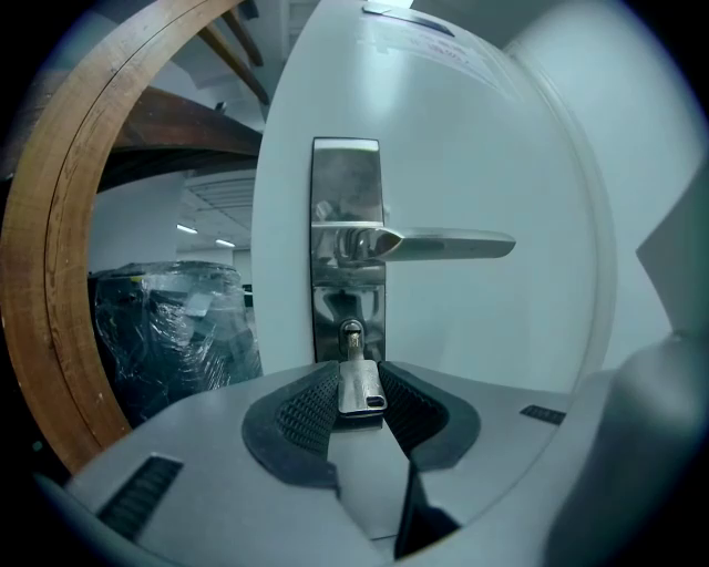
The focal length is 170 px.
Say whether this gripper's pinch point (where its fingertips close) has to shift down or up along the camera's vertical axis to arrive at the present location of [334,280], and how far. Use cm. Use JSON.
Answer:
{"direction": "up", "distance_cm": 5.5}

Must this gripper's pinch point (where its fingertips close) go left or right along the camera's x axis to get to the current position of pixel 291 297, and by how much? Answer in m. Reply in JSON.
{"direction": "left", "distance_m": 0.063}

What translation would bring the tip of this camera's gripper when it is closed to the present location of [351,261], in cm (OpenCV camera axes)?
(-1.2, -7.0, 2.7)

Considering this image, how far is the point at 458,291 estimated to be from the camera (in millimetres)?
160

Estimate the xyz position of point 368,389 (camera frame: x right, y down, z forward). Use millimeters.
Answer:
(7, 63, 89)

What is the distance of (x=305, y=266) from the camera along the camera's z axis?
0.449ft

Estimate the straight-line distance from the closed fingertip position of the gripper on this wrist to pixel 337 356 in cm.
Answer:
4.4

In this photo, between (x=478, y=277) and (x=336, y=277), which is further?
(x=478, y=277)

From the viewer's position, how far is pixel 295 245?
136mm

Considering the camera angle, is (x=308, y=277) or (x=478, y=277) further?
(x=478, y=277)

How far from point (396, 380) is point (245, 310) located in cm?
102.3

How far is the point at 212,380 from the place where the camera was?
481 millimetres

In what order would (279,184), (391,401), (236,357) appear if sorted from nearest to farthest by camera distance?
1. (391,401)
2. (279,184)
3. (236,357)

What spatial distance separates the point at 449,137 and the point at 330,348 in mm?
273

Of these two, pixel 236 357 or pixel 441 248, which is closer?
pixel 441 248

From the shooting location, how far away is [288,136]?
130mm

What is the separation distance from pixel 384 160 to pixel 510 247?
0.457ft

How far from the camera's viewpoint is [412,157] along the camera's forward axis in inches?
5.80

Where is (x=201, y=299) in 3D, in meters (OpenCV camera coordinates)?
(-0.578, 0.065, 0.488)

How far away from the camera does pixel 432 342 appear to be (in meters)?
0.159

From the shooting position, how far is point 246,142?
79.5 cm

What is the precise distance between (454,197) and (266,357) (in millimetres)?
249

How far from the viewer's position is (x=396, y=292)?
0.151 meters

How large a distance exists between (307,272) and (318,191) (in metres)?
0.072

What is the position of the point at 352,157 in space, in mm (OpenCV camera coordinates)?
(-4, -117, 136)

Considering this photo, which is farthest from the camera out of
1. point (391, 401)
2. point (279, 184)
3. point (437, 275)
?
point (437, 275)

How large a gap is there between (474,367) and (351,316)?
17.0cm
